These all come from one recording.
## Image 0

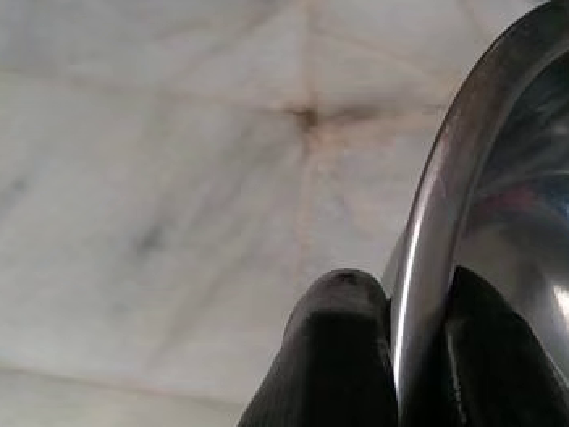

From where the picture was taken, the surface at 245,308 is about 0.715 metres away.
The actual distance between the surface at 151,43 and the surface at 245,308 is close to 0.356 metres.
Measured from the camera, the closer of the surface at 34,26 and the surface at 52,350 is the surface at 52,350.
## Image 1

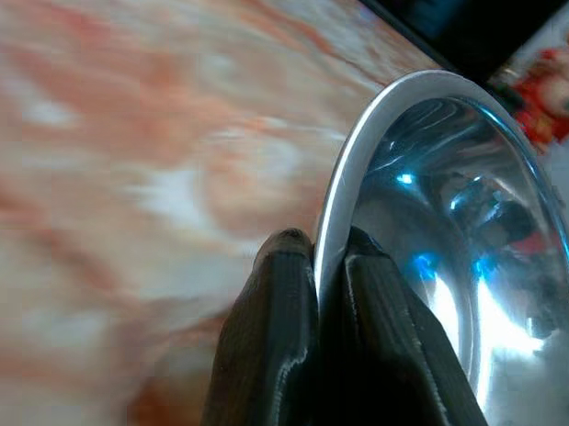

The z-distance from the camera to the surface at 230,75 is 0.296 metres.
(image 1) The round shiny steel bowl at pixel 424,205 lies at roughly 0.165 metres from the camera.
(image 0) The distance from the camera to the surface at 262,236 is 0.731 metres.
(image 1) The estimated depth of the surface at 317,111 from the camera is 0.337 metres.
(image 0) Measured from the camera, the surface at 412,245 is 0.076 metres away.
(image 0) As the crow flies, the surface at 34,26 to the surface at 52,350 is 0.410 metres.
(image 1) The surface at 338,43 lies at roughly 0.510 metres from the camera.
